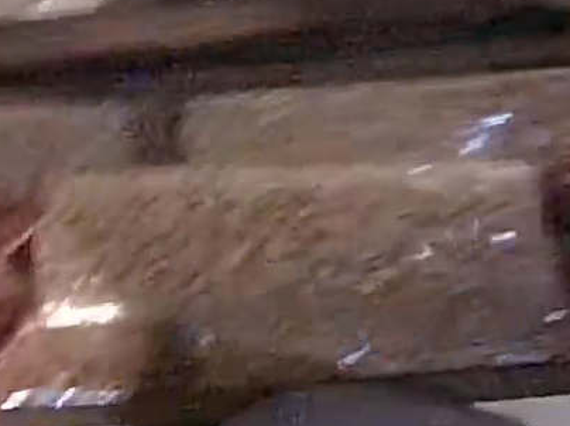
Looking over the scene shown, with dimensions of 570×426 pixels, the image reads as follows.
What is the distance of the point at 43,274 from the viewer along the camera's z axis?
0.504 metres

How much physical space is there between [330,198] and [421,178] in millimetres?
54

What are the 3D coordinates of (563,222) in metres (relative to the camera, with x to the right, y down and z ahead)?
(0.162, 0.006, 0.498)

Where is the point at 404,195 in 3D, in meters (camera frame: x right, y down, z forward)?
(0.070, -0.010, 0.509)

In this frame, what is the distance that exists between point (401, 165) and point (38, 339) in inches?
9.19

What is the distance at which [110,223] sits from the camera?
514 mm

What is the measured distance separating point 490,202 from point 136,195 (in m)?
0.208

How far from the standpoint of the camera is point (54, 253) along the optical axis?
0.507m

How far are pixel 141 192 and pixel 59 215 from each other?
4.9cm

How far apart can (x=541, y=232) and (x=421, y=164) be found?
0.080m

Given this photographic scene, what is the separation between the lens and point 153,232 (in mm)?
514

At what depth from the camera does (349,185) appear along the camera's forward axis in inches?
20.04

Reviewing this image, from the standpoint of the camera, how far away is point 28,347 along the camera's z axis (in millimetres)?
498

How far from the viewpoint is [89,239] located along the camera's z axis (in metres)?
0.511

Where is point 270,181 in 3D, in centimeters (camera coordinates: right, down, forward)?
(-0.8, -1.8, 50.9)

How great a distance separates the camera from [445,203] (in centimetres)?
50.8

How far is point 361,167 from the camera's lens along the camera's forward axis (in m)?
0.509

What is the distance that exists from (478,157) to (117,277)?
22.3 centimetres
